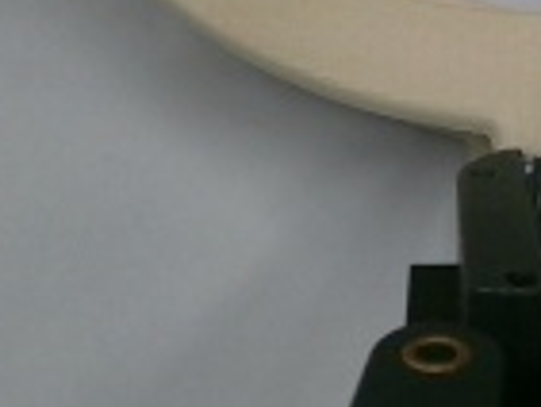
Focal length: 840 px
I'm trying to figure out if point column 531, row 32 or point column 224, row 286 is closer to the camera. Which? From the camera's viewpoint, the closer of point column 531, row 32 and point column 224, row 286 is point column 531, row 32.
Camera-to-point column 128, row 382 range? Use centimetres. The camera sees point column 128, row 382 at a depth of 12.0 cm.
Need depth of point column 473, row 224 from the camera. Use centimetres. The range from the camera to point column 473, row 224 is 8.4 cm.
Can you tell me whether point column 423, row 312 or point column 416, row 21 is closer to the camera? Looking at point column 423, row 312 and point column 416, row 21, what sits nearer the lens is point column 423, row 312.
